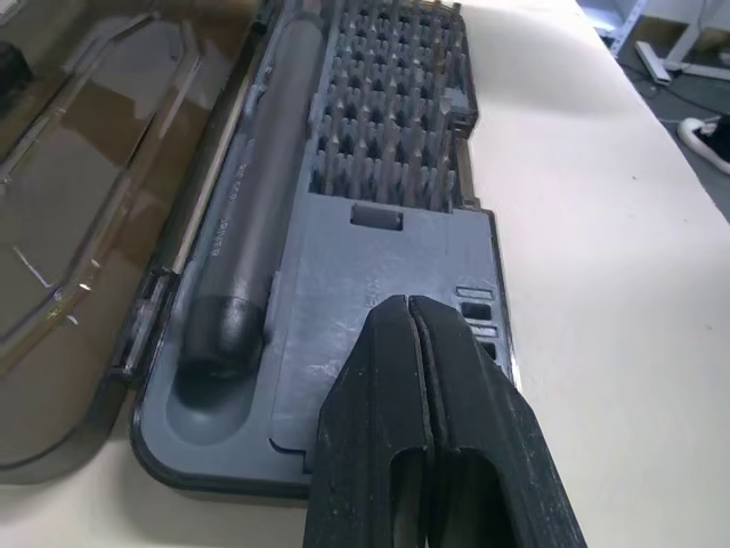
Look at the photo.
Q: Estimate how far from the lens point [289, 404] is. A rough figure will do.
A: About 3 inches
Q: From this vantage point, how far off is point [99, 482]? A rough figure will do.
A: About 3 inches
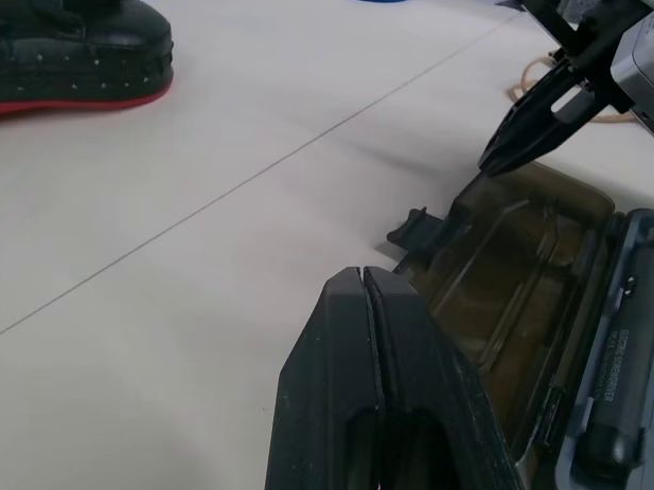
Q: Estimate how far from the lens point [469, 276] is. A rough figure will do.
A: About 8 inches
Q: From this vantage point, how far off is the lid at pixel [515, 258]? A rough figure will do.
A: About 9 inches
